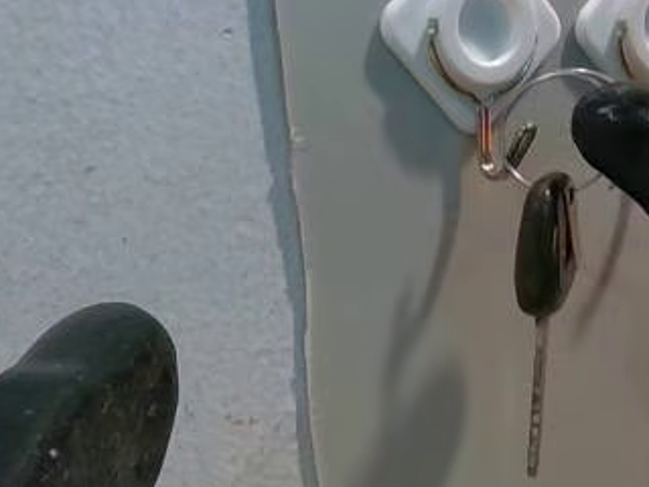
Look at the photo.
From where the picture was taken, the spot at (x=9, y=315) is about 7.1 inches away.
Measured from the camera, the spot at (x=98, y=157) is 7.2 inches away.
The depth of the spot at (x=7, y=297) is 7.1 inches.
